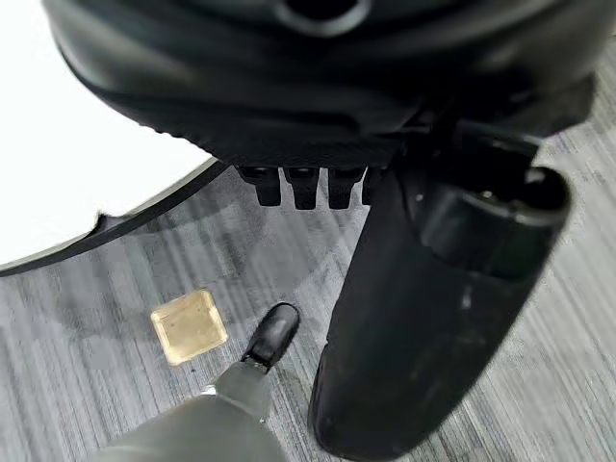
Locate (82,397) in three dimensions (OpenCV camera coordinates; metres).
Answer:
(-0.462, 0.302, 0.561)

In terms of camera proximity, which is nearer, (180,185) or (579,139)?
(180,185)

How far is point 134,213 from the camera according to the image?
23.4 cm

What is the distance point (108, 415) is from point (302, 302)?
425mm

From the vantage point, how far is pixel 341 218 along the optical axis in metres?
0.62

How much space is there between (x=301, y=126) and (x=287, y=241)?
1.833ft

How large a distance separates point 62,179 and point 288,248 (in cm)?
40.8

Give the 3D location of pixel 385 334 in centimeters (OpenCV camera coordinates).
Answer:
(1.4, 2.1, 6.5)

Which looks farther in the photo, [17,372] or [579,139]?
[579,139]

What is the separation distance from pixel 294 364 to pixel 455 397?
0.56 m

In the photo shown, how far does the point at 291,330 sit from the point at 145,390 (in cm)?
30.0

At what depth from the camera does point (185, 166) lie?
0.782 feet

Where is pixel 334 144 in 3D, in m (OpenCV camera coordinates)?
(0.003, -0.022, 0.067)

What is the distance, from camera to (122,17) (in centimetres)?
4.2

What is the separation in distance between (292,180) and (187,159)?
0.15 metres

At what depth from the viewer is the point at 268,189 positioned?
5.72 inches

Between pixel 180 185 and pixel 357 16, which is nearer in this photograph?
pixel 357 16

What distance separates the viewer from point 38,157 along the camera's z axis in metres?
0.23

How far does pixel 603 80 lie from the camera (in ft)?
2.26

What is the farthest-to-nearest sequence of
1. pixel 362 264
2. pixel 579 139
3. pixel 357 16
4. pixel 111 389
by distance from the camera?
pixel 579 139 > pixel 111 389 > pixel 362 264 > pixel 357 16

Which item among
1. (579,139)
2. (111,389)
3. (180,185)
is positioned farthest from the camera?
(579,139)

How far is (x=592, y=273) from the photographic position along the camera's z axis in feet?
1.97

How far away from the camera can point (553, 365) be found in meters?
0.57
